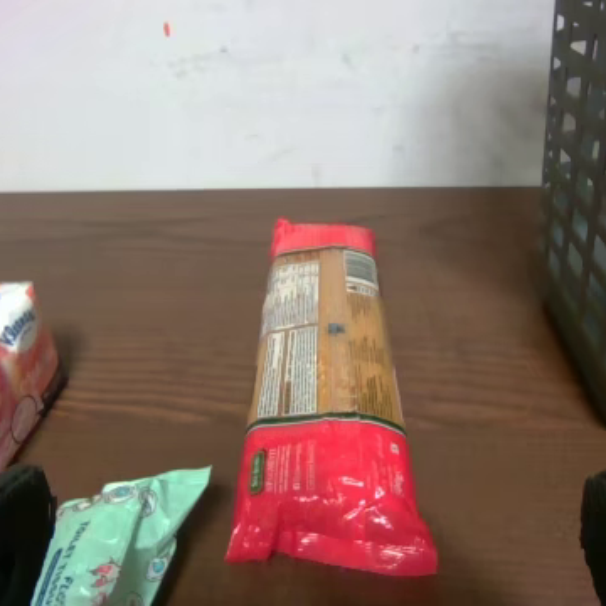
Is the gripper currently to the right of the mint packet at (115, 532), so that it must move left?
yes
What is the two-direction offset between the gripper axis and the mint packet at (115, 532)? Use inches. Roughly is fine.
left by 3 and down by 4
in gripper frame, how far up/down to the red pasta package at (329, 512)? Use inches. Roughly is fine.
down by 5
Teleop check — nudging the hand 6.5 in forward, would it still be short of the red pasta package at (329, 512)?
no
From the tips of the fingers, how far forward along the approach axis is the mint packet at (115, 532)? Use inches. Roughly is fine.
3
